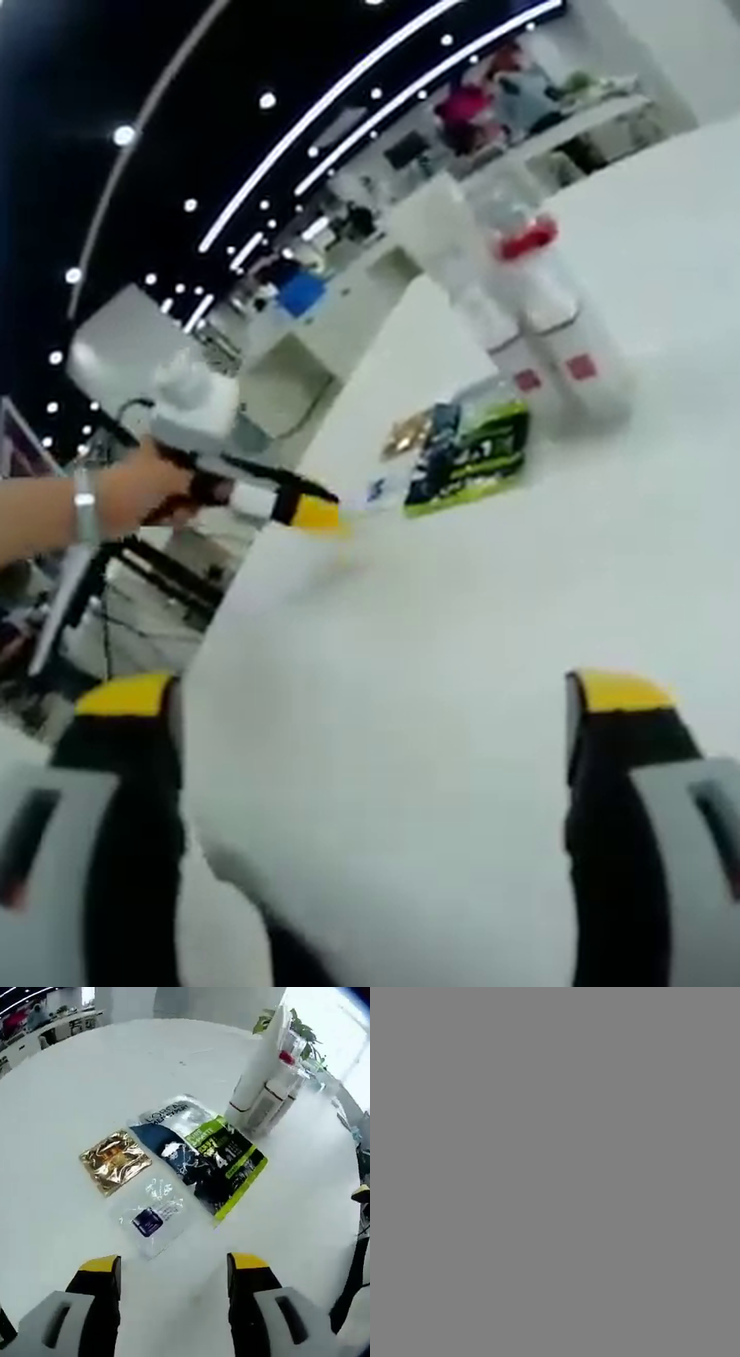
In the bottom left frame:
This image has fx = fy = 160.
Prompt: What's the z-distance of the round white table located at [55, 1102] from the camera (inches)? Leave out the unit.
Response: 7.7

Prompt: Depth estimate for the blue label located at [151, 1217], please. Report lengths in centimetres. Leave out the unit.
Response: 15.0

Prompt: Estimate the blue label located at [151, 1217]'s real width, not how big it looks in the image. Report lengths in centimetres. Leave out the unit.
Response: 2.2

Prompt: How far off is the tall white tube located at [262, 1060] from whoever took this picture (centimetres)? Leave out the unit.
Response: 11.3

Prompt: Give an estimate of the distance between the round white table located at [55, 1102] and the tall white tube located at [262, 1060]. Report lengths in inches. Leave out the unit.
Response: 11.7

